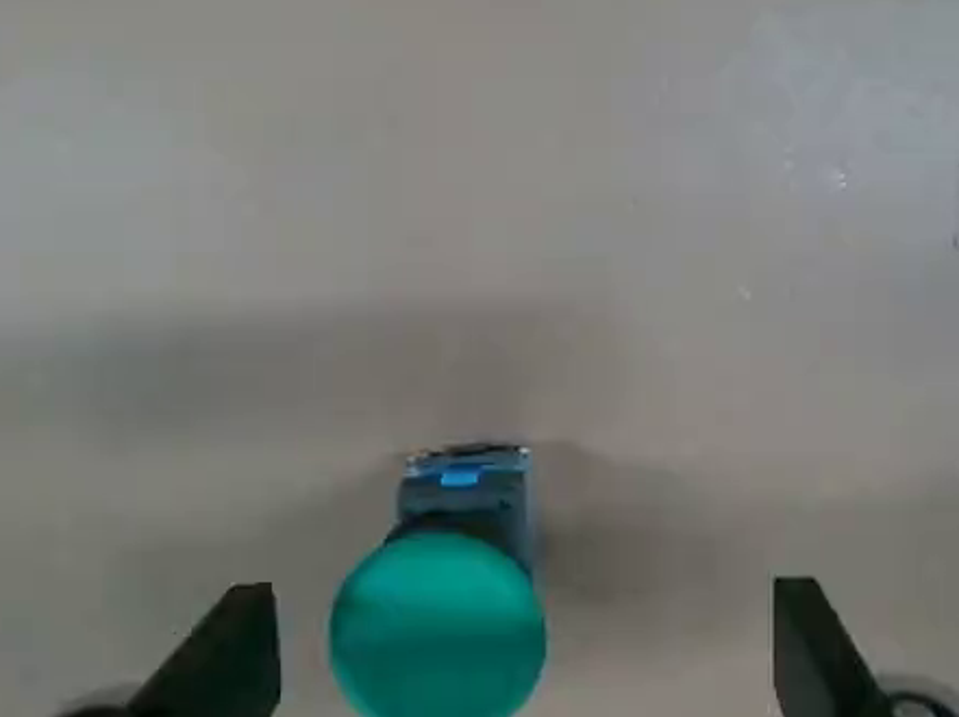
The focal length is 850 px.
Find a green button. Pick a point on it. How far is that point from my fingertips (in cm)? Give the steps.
Where the fingertips would meet: pixel (532, 585), depth ≈ 15.6 cm
Green button: pixel (438, 622), depth ≈ 15.1 cm
Forward = object depth - fingertip depth = 15.1 - 15.6 = -0.5 cm
Right of the fingertips ≈ -1.7 cm
Down from the fingertips ≈ 0.5 cm
Distance = √(forward² + right² + down²) = √((-0.5)² + (-1.7)² + 0.5²) = 1.8 cm
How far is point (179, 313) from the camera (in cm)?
22.1
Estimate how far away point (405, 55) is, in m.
0.22
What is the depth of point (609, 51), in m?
0.22
